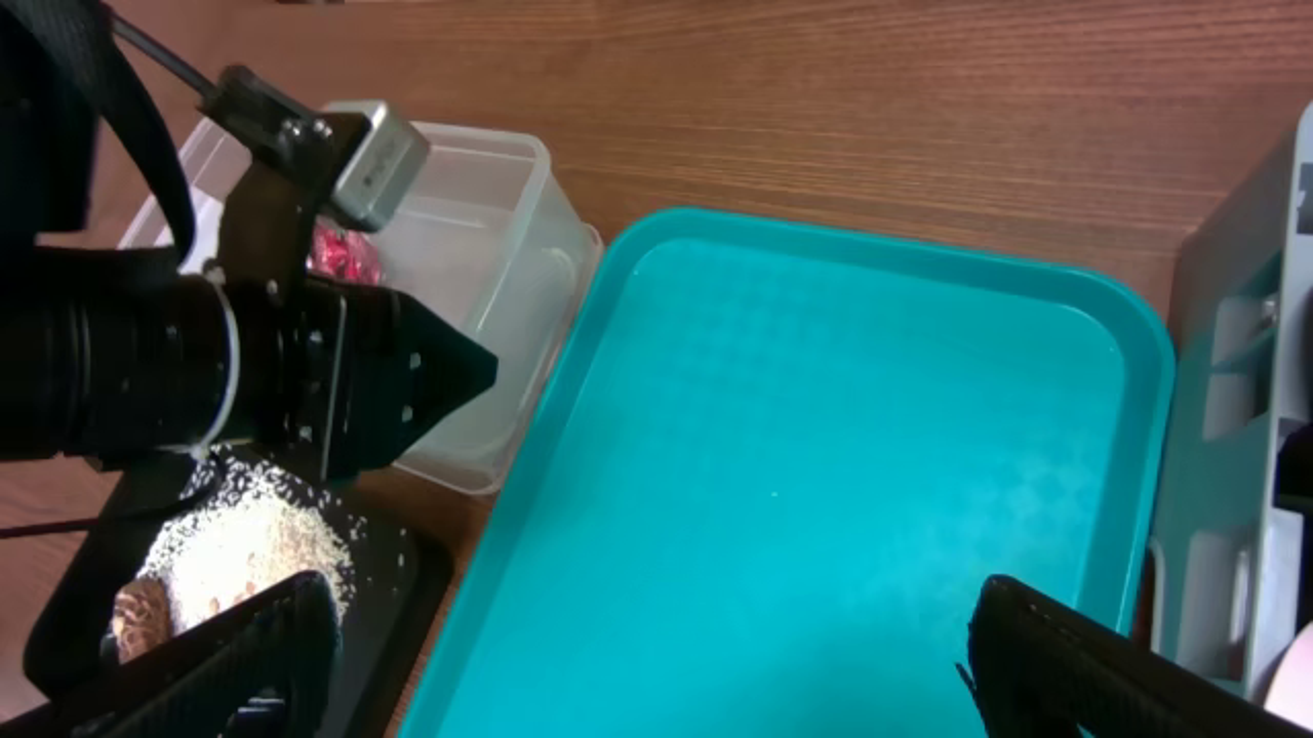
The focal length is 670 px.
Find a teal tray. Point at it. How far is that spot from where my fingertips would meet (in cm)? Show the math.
Where the fingertips would meet: at (648, 610), depth ≈ 9.5 cm
Teal tray: at (862, 411), depth ≈ 34.8 cm
Ahead = object depth − fingertip depth = 34.8 − 9.5 = 25.3 cm
Right of the fingertips ≈ 11.1 cm
Down from the fingertips ≈ -1.2 cm
Distance = √(ahead² + right² + down²) = √(25.3² + 11.1² + (-1.2)²) = 27.7 cm
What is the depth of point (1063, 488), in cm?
30.4
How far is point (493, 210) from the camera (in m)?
0.473
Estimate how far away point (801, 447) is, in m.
0.351
